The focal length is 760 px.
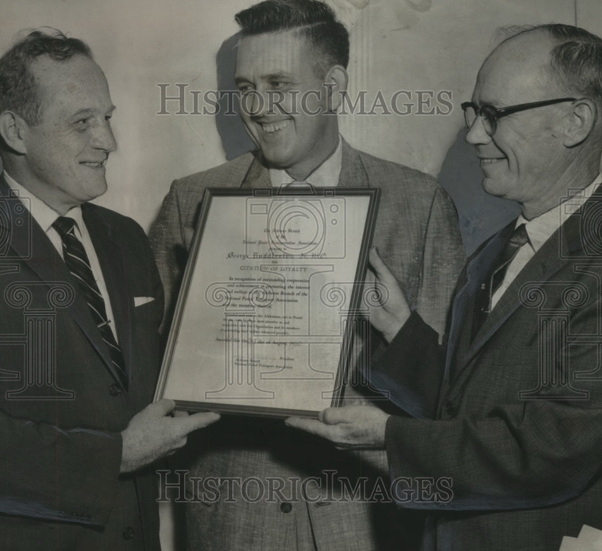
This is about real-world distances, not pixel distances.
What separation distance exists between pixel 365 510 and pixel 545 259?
1136 mm

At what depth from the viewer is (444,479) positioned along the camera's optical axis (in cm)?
274

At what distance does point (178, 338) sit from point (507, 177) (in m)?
1.36

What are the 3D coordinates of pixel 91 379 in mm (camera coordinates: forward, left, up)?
(2783, 767, -380)

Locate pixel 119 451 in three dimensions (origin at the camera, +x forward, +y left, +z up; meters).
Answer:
(2.74, 0.66, -0.63)

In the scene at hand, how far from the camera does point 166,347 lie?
2.83m

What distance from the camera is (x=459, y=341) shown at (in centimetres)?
280

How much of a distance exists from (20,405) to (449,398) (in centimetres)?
157

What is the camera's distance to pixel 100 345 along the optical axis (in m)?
2.79

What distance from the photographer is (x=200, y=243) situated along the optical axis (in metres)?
2.86

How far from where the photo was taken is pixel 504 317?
8.92 feet

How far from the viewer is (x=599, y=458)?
265 centimetres

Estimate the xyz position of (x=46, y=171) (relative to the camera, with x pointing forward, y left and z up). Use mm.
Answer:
(2831, 949, 387)

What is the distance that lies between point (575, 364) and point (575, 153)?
2.51ft

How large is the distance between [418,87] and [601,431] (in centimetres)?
141

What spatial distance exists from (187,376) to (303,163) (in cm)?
91

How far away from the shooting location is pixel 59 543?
9.10ft

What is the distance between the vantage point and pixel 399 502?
2.82m
